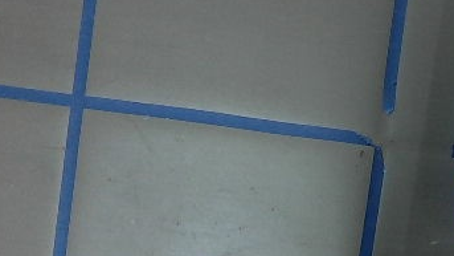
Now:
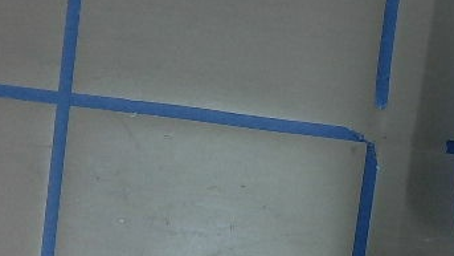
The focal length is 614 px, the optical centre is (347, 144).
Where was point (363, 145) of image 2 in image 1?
[370, 149]
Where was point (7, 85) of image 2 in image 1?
[22, 88]
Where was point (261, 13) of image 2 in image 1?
[272, 19]
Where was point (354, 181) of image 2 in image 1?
[361, 184]
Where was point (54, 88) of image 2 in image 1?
[68, 91]
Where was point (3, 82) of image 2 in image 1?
[18, 85]
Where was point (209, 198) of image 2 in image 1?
[219, 200]
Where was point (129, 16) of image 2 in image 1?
[142, 21]
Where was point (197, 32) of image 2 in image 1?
[209, 37]
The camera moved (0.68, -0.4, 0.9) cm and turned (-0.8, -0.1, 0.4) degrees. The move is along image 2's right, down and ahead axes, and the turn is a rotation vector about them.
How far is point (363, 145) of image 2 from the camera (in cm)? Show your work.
In image 1: (370, 149)
Lens distortion: small
With the camera's turn undone = (370, 149) rotated by (0.8, 0.1, -0.4) degrees = (371, 140)
Shift in x = 371 - 363 = 8 px, too small to triangulate
Depth: about 47.5 cm
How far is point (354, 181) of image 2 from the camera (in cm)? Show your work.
In image 1: (361, 184)
Lens distortion: small
With the camera's turn undone = (361, 184) rotated by (0.8, 0.1, -0.4) degrees = (362, 175)
Shift in x = 362 - 354 = 8 px, too small to triangulate
Depth: about 47.7 cm
